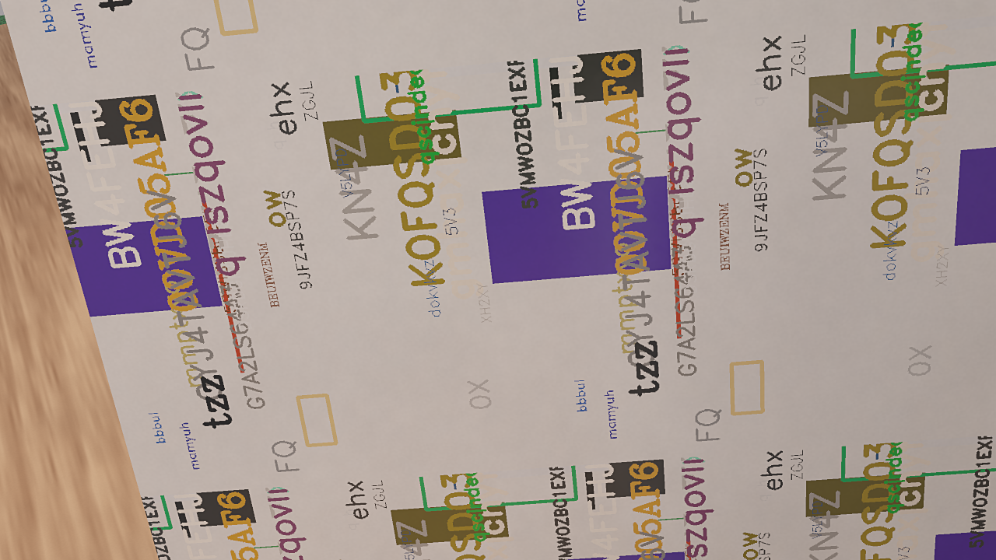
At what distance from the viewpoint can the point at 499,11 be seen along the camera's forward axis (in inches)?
9.04

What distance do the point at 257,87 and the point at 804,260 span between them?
112 millimetres

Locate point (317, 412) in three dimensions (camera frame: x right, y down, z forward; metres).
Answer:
(-0.039, 0.028, 0.270)

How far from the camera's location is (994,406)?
0.265 metres

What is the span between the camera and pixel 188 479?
0.278 m

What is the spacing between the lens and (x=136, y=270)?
0.255 meters

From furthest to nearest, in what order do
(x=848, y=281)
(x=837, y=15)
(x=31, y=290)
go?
(x=31, y=290), (x=848, y=281), (x=837, y=15)

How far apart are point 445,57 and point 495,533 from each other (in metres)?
0.110

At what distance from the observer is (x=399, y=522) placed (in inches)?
11.12

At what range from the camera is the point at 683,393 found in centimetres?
26.6

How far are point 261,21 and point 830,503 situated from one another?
6.23 inches

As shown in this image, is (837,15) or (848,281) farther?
(848,281)

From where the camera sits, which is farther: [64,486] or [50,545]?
[64,486]

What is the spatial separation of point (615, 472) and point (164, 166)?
115mm

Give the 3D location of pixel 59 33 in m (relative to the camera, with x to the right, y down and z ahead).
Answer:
(-0.081, -0.046, 0.233)

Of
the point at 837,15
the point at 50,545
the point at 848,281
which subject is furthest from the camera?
the point at 50,545

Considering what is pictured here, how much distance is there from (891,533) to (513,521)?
84 millimetres

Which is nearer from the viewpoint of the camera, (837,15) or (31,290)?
(837,15)

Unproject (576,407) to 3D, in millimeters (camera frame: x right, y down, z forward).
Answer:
(17, 27, 268)

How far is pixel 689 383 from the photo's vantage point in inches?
10.41

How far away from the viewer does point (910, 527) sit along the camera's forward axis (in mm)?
280

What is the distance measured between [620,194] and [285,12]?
0.072 meters

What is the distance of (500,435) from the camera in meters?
0.271
